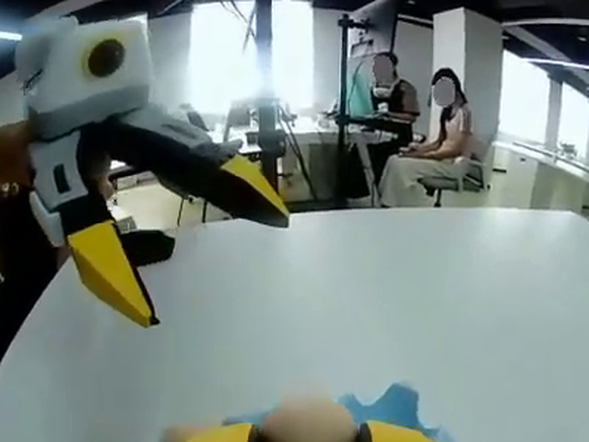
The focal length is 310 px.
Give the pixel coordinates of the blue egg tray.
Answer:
(401,407)

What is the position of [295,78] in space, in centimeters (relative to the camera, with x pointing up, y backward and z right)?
(198.1, -394.9, 0.0)

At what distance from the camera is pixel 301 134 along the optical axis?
1.96 m

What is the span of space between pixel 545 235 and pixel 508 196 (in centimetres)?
263.8

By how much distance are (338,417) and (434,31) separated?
4836 mm

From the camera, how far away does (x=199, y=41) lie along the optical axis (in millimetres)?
3437

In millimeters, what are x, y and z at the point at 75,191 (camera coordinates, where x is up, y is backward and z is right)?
(18, -115, -99)

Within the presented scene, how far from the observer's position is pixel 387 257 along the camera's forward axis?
14.31 inches

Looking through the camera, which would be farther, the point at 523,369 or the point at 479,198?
the point at 479,198

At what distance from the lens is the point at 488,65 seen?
3.23m

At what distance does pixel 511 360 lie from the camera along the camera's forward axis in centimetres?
19.3

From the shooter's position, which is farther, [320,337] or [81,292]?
[81,292]

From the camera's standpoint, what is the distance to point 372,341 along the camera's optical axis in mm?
229

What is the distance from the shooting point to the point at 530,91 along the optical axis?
415.0 centimetres

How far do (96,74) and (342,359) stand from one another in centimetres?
25.4

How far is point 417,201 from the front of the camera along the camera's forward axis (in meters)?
1.89

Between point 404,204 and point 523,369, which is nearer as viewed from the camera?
point 523,369

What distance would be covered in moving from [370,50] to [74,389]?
1.70 m
